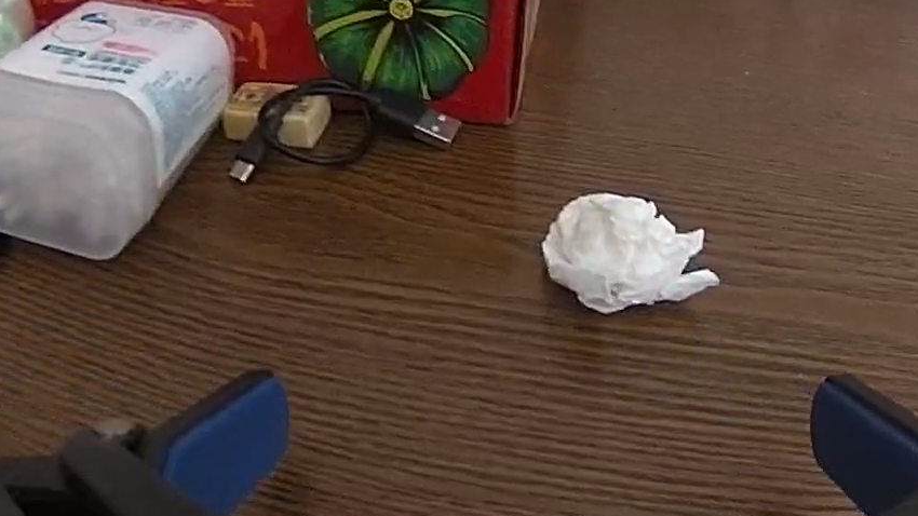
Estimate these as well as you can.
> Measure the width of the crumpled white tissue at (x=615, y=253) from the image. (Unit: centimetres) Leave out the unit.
2.8
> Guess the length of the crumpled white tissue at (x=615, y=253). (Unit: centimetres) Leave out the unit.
3.9
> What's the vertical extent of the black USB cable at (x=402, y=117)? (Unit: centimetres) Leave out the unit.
1.6
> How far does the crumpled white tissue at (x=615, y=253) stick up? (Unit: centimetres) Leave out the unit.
2.3
